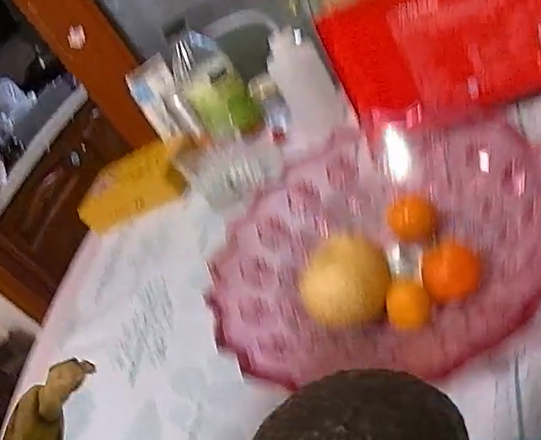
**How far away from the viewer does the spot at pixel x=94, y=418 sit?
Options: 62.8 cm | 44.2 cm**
44.2 cm

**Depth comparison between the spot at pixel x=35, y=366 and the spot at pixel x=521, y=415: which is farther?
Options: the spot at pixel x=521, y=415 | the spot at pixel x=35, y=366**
the spot at pixel x=35, y=366

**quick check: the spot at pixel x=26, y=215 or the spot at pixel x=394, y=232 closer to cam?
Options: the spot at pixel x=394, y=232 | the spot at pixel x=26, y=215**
the spot at pixel x=394, y=232

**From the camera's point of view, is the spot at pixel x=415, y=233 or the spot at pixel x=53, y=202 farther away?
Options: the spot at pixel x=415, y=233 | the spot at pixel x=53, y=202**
the spot at pixel x=53, y=202

